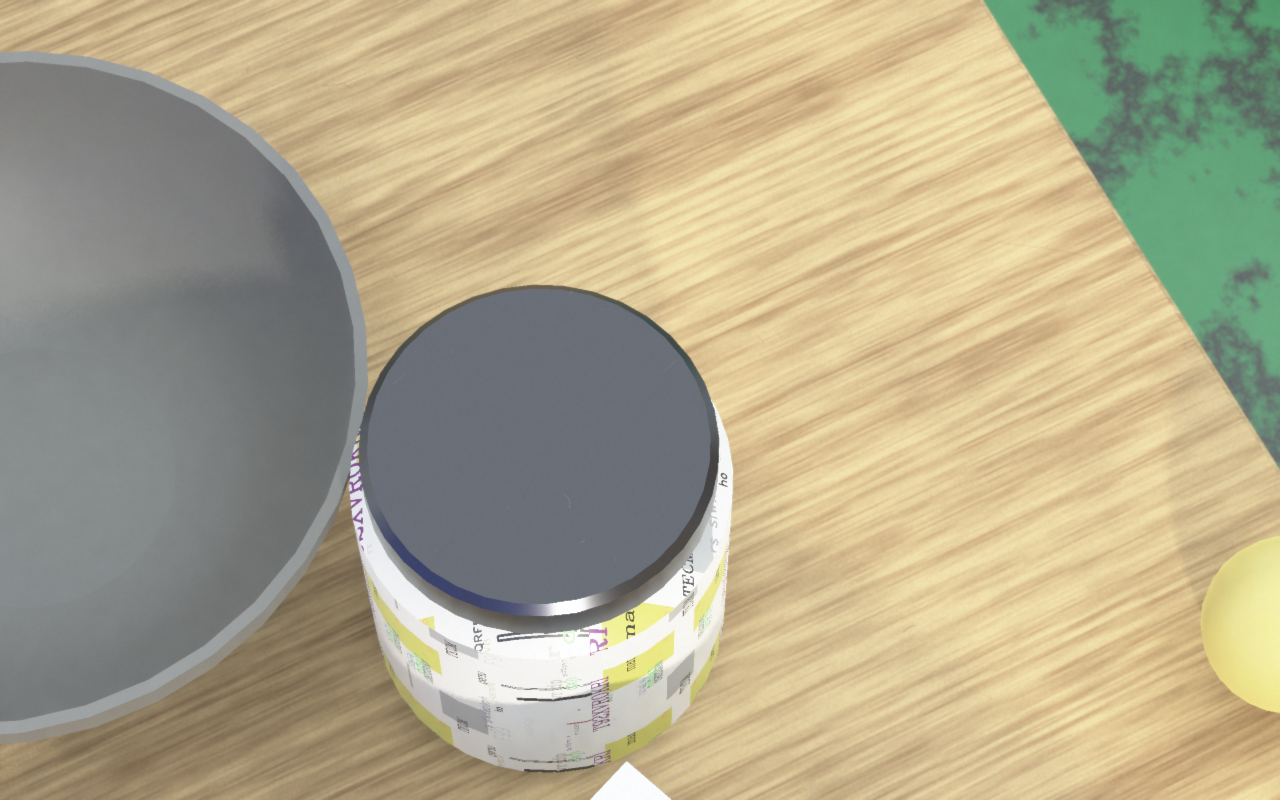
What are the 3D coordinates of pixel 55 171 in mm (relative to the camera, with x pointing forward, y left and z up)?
(829, 149, 58)

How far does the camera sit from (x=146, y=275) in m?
0.835

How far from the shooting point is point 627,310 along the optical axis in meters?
0.727

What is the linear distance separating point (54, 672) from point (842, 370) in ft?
0.699

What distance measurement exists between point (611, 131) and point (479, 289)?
58mm

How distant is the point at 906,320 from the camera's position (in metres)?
0.845

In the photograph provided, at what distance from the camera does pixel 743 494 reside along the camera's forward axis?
825 mm

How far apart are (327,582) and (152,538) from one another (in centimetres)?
4.5

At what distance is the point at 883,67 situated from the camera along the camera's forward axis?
0.876m

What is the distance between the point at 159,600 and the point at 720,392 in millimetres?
152

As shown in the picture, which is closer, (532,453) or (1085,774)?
(532,453)

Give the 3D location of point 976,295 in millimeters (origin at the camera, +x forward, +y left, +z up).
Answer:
(848, -87, 27)

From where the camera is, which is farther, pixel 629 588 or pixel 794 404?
pixel 794 404

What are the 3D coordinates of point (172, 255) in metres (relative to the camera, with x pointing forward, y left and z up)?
(0.831, 0.119, 0.037)

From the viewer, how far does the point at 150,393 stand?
32.74 inches

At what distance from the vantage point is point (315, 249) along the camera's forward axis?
79.6cm

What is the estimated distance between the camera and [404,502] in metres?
0.708

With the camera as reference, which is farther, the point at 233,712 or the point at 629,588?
the point at 233,712

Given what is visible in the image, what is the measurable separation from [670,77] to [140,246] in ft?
0.490

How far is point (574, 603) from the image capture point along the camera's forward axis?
699 millimetres

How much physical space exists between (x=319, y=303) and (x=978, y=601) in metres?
0.179
